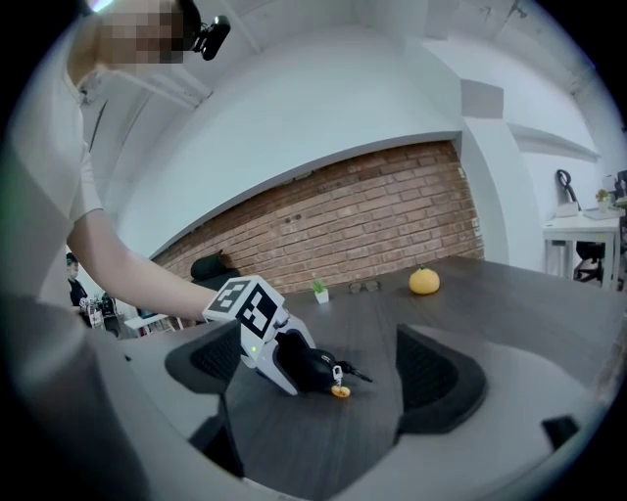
Input: Can you tell how far point 409,185 is from the camera?
Output: approx. 27.3 inches
Input: What's the length of the vector from point 249,174 to point 238,166?
Output: approx. 4.7 inches
Input: Tell me how far into the scene point 249,174 sits, measured from the camera.
Output: approx. 30.5 inches
Input: So how far is point 314,121 from point 323,218?
Output: approx. 22.0 inches
Input: Estimate the true distance between point 440,296 and point 273,247.
Output: approx. 33.7 inches
Input: Of point 314,121 and point 238,166, is the latter farther from the camera?
Output: yes
Input: If I'm looking through this camera, how far away is point 440,296?
Output: approx. 14.0 inches
